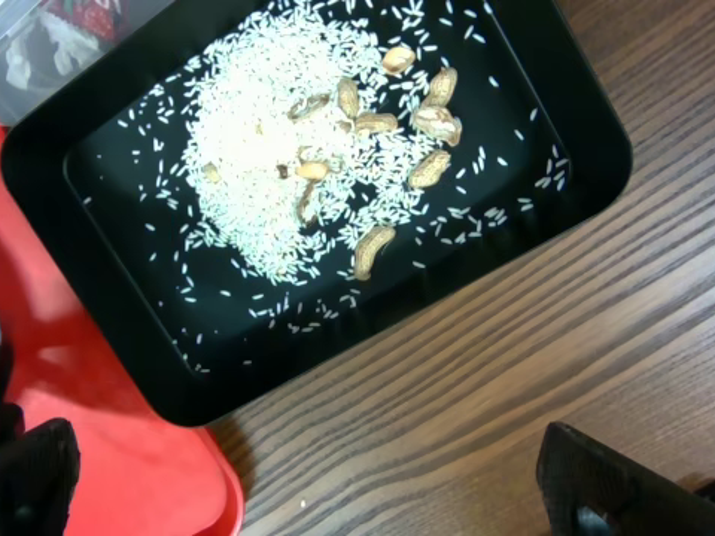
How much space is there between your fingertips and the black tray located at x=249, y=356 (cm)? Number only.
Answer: 20.2
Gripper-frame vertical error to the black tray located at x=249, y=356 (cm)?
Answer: 10.0 down
